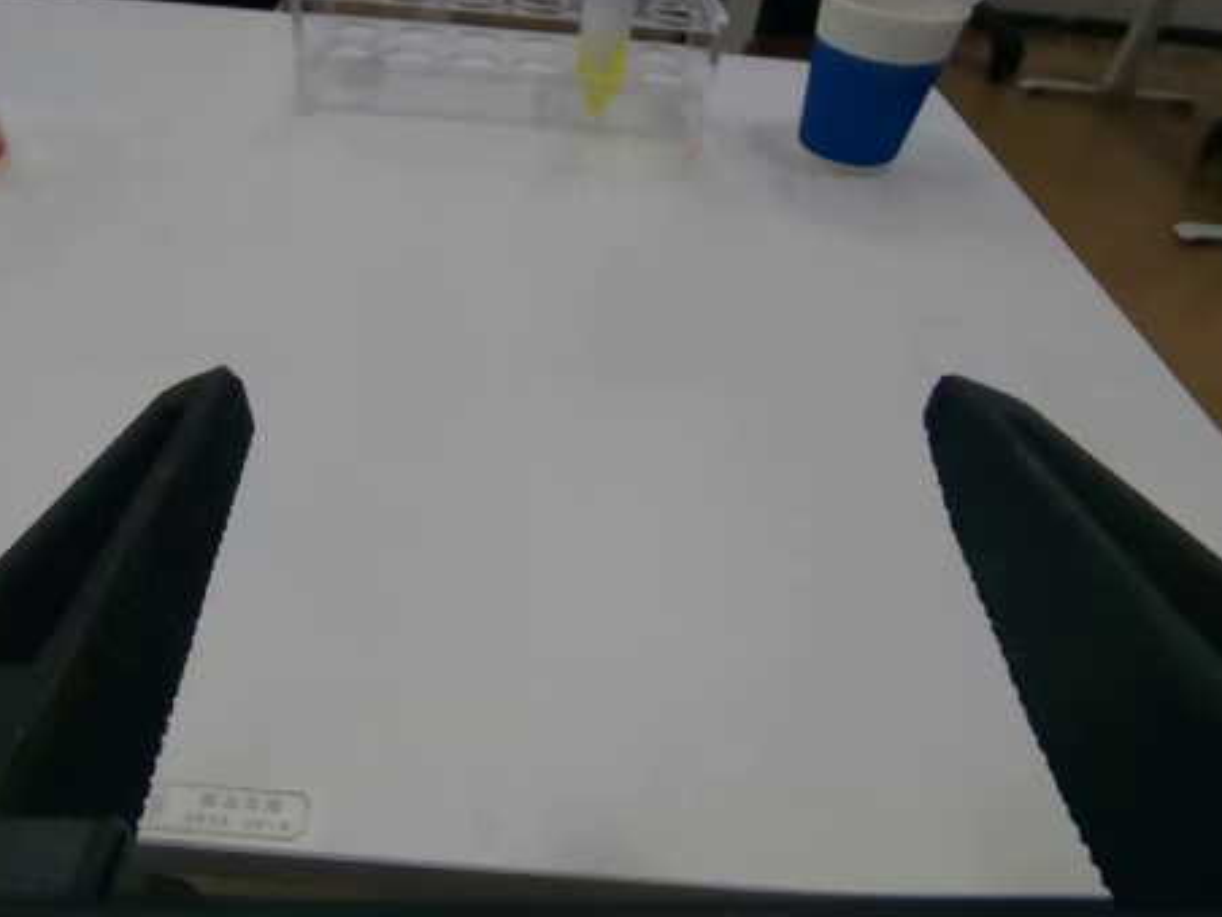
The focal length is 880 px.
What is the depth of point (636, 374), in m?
0.355
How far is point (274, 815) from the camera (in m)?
0.215
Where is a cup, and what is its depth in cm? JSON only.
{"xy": [893, 22], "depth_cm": 44.0}
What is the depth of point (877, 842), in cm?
22.1
